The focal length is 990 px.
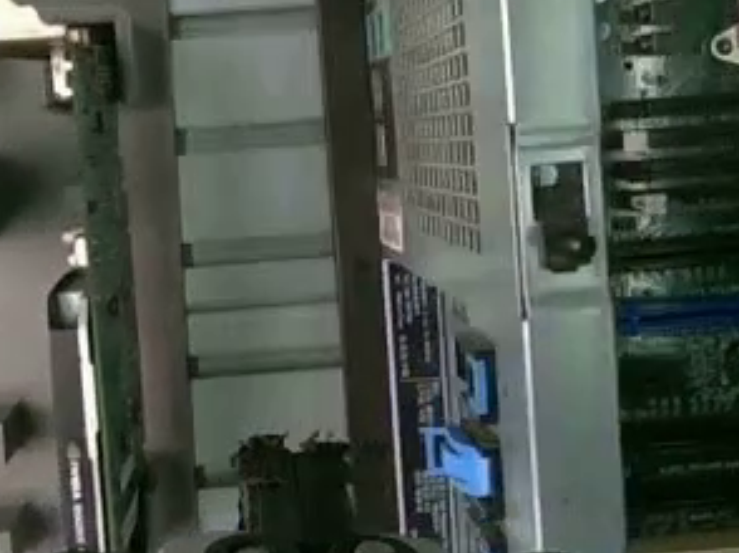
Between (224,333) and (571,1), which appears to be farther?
(224,333)

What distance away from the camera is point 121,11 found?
288 mm

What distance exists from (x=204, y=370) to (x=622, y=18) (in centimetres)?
18.5

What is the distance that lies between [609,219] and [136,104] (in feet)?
0.537

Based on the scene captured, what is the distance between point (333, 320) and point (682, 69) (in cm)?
14.5

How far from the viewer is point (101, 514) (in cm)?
27.1

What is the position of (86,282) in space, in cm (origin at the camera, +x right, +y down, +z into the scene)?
(-7.7, 0.2, 26.5)

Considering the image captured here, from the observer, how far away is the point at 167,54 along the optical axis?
1.082 feet

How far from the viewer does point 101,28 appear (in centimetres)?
28.5

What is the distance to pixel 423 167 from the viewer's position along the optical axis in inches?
10.26

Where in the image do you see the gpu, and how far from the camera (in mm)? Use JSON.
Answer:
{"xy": [99, 302], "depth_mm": 265}

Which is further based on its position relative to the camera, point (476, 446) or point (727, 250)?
point (727, 250)

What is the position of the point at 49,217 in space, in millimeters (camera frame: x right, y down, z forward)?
(-110, -20, 330)

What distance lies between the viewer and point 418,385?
34.4 centimetres

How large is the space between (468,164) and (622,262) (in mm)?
144

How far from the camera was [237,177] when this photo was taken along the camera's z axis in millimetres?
342

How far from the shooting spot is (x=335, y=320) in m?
0.352

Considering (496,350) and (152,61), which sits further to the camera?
(152,61)
